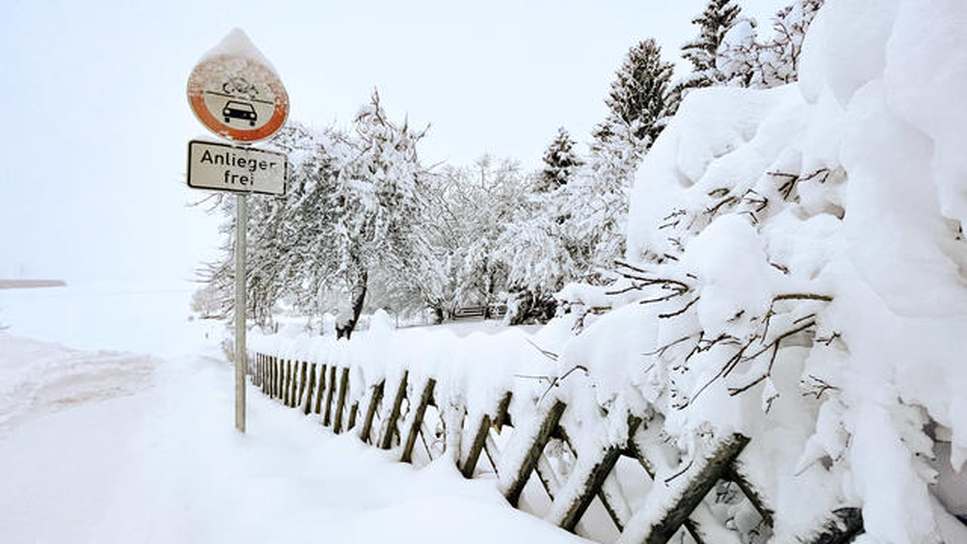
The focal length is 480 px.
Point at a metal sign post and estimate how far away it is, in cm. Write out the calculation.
Location: (233, 168)
Edge pixels: (236, 29), (242, 431)
Apparent size = √((242 − 236)² + (431 − 29)²) = 402 px
True size ≈ 242.5 cm
Distance from the camera = focal length × true size ÷ apparent size = 480 × 242.5 ÷ 402 = 289.6 cm
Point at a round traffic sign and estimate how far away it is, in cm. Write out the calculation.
Location: (237, 92)
Edge pixels: (212, 50), (265, 138)
Apparent size = √((265 − 212)² + (138 − 50)²) = 103 px
True size ≈ 62.0 cm
Distance from the camera = focal length × true size ÷ apparent size = 480 × 62.0 ÷ 103 = 288.9 cm
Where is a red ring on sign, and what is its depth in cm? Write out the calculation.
Location: (230, 130)
Edge pixels: (188, 95), (287, 117)
Apparent size = √((287 − 188)² + (117 − 95)²) = 101 px
True size ≈ 61.0 cm
Distance from the camera = focal length × true size ÷ apparent size = 480 × 61.0 ÷ 101 = 289.9 cm
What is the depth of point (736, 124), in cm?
181.6
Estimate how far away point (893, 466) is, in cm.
106.3
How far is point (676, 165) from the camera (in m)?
1.84
